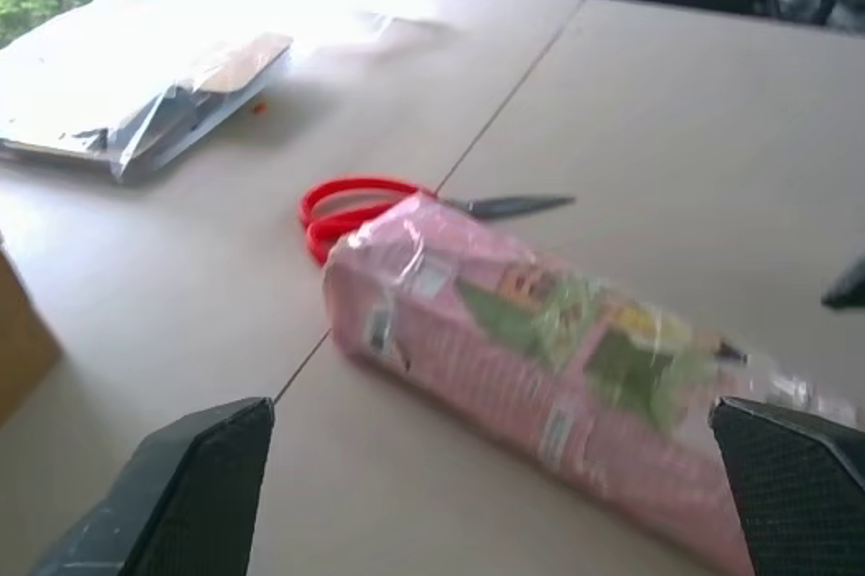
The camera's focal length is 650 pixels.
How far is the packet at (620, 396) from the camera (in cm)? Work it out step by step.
Real size: about 7.4 cm
Endpoints: (579, 487), (661, 308)
Size in pixels = sqrt((661 - 579)^2 + (487 - 308)^2) = 197 px
Distance from the camera = focal length * real size / size in pixels = 650 * 7.4 / 197 = 24.4 cm
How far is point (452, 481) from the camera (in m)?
0.258
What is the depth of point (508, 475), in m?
0.259
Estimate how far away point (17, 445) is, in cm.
27.9
